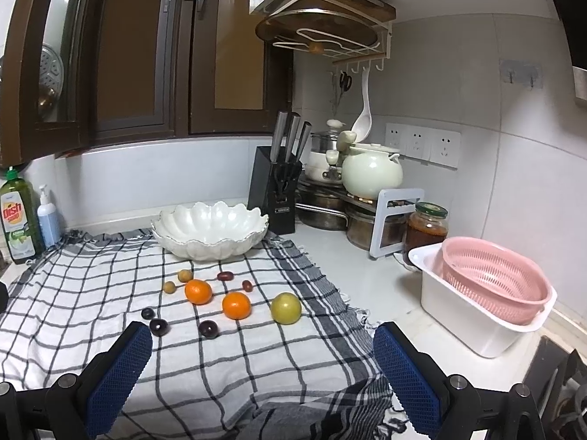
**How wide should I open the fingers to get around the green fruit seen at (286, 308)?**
Around 4.8 cm

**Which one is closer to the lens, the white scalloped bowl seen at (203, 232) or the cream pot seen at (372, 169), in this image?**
The cream pot

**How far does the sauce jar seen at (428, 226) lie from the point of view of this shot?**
Around 52.9 cm

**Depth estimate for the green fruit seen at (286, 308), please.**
Around 39.7 cm

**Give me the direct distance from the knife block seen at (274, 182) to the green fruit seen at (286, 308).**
Around 37.9 cm

